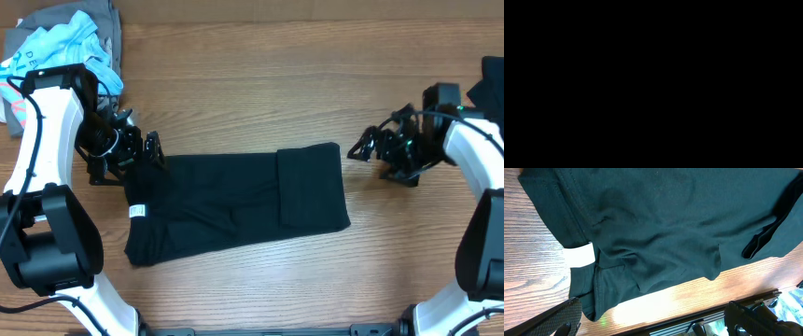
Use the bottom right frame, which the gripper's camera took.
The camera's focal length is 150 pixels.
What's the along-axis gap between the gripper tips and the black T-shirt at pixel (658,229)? 13.2 centimeters
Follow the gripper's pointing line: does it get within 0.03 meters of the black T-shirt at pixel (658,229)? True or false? True
